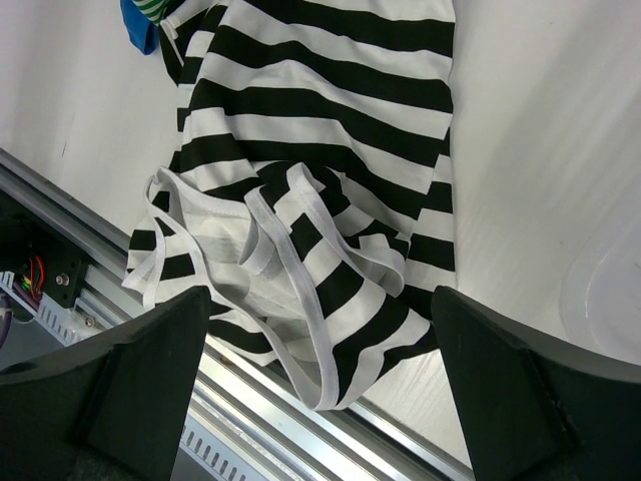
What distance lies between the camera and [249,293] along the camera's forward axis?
30.5 centimetres

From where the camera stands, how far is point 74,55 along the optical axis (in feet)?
1.31

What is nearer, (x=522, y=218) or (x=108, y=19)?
(x=522, y=218)

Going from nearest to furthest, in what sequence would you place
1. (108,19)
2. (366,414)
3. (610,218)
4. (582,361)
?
(582,361), (610,218), (366,414), (108,19)

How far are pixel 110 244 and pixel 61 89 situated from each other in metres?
0.17

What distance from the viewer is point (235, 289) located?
0.31 meters

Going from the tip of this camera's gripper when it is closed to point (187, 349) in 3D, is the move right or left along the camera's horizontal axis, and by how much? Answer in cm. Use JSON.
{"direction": "left", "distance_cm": 4.2}

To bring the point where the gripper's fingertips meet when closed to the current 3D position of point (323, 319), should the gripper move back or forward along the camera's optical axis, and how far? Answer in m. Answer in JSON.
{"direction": "forward", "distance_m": 0.108}

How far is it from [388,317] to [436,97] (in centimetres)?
14.8

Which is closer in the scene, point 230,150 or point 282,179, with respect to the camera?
point 282,179

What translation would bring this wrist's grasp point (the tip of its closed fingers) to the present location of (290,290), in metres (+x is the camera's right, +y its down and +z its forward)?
(-0.020, 0.010, 0.106)

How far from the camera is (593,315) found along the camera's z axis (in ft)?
0.80

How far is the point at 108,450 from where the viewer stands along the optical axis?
8.1 centimetres

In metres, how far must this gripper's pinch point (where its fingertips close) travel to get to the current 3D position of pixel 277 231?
0.12

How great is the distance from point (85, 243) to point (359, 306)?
12.95 inches

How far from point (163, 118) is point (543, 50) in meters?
0.31

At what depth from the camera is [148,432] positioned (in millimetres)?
99

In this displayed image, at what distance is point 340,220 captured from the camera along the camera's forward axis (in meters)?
0.27

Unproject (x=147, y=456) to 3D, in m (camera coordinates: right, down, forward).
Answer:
(-0.045, 0.054, 0.098)

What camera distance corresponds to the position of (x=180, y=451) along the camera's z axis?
0.39m

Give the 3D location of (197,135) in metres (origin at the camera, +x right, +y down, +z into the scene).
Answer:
(-0.091, -0.078, 0.280)

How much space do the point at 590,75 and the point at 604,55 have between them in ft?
0.04

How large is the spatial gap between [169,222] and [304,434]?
0.21 metres

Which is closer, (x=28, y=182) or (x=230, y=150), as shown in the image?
(x=230, y=150)

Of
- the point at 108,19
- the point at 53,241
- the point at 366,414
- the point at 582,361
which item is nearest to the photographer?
the point at 582,361

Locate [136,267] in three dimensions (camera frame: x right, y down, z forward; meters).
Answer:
(-0.180, 0.021, 0.374)

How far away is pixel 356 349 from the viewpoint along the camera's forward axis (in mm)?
264
